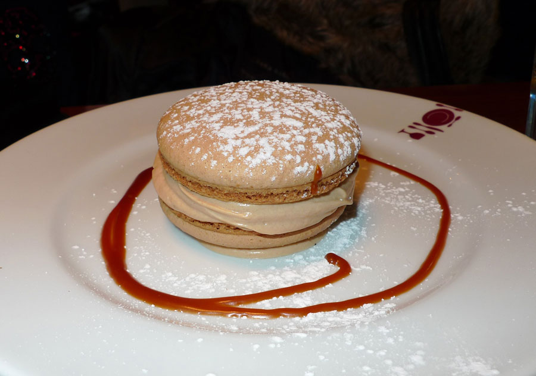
Of the red logo on plate and the caramel sauce swirl, the camera is farther from the red logo on plate.
Of the caramel cream filling @ (x=249, y=210) and pixel (x=511, y=322), the camera is farther from the caramel cream filling @ (x=249, y=210).
Of pixel (x=215, y=213) and pixel (x=154, y=56), the camera is farther from pixel (x=154, y=56).
In this image, the depth of the dessert is roughly 26.6 cm.
Measured from the camera, pixel (x=161, y=257) is 28.7 cm away.
